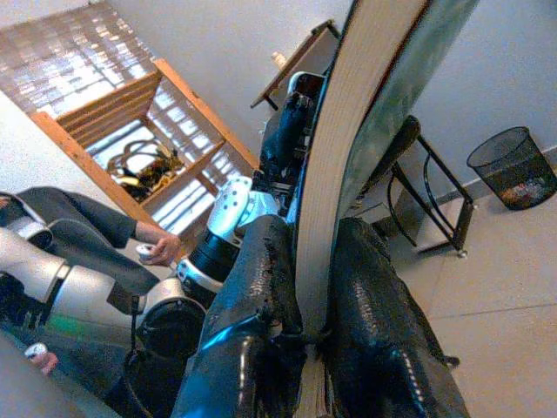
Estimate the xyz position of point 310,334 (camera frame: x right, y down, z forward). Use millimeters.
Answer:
(7, 26, 70)

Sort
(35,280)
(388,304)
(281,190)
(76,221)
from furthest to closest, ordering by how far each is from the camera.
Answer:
1. (76,221)
2. (35,280)
3. (281,190)
4. (388,304)

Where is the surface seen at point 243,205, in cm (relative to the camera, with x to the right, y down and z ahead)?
(-3.1, -0.1, 32.2)

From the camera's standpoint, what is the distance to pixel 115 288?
0.360 meters

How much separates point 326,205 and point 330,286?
17 millimetres

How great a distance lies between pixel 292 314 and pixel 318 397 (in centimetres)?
2.5

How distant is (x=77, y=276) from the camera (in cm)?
34.9

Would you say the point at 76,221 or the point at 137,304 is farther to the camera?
the point at 76,221

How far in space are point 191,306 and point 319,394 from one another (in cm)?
29.3

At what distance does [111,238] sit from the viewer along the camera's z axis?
969 mm

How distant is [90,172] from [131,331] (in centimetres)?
87.5

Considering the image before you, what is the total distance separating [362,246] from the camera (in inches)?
2.84

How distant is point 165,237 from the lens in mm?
980

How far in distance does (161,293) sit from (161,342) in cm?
4.8

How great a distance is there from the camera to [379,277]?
0.066 meters

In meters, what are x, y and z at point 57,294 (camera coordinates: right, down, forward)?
(-0.212, 0.085, 0.335)

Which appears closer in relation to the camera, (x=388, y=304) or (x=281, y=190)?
(x=388, y=304)

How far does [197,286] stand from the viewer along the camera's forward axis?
1.138 feet

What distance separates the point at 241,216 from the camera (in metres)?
0.322

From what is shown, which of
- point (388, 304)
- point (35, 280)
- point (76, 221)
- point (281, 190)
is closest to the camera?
point (388, 304)

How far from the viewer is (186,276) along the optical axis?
1.145 feet

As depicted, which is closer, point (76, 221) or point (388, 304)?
point (388, 304)

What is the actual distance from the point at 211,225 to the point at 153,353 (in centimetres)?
14.5
